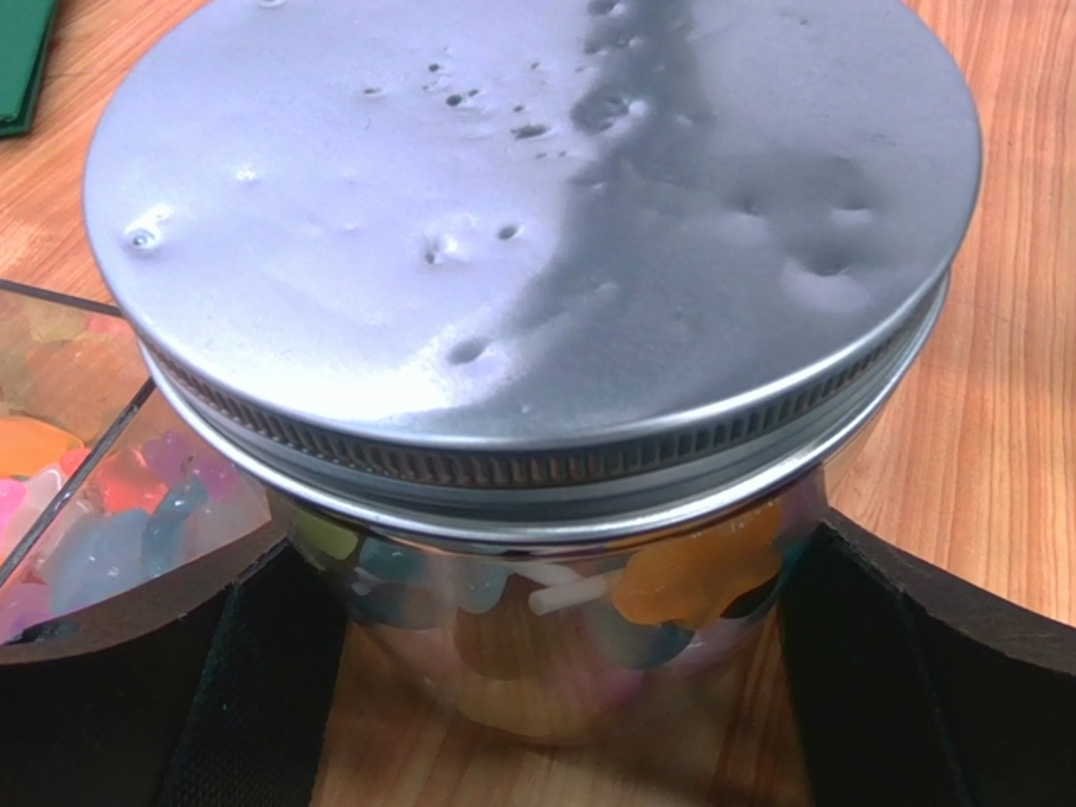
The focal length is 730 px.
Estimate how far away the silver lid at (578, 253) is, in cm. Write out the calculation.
Real size ≈ 6.8 cm
Endpoints: (94, 253), (952, 253)
Size in pixels = 952 − 94 = 858 px
Depth = focal length × real size ÷ size in pixels = 730 × 6.8 ÷ 858 = 5.8 cm
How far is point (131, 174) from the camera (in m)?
0.064
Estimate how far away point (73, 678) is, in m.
0.061
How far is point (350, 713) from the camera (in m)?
0.133
